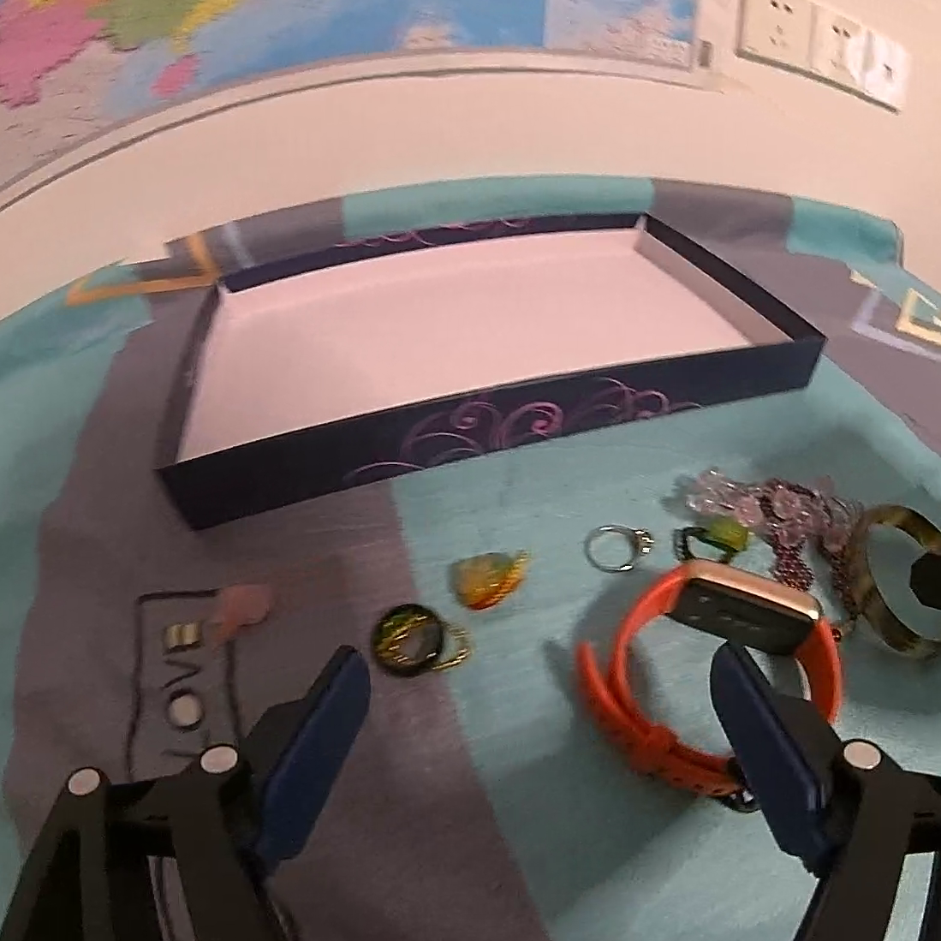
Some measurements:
Query: With x growing to the right, is centre_x minus the orange watch's x less than zero?
Result: Yes.
Query: A person facing toward the camera: which side of the yellow-green charm is the orange watch on for them, right or left?
Result: Left.
